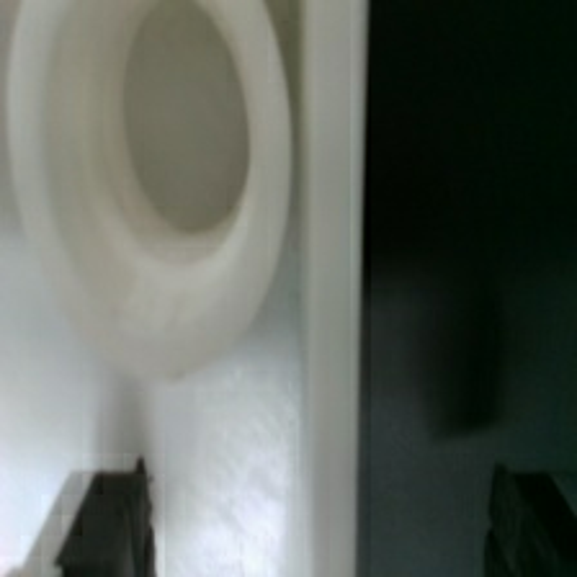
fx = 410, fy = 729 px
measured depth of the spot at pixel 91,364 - 8.7 cm
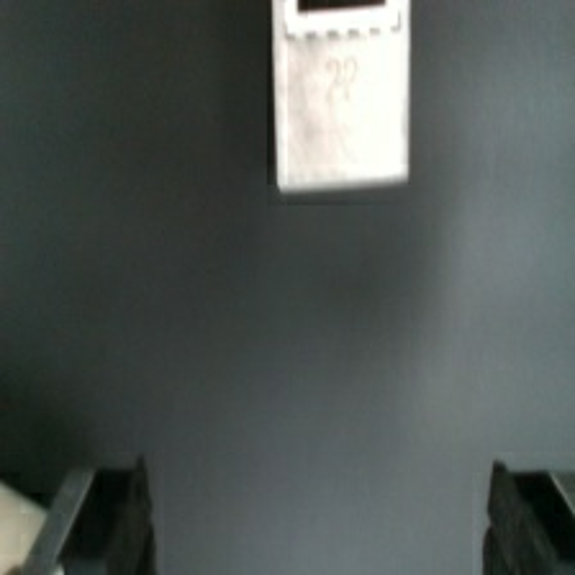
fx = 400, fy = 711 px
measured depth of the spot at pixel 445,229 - 13.1 cm
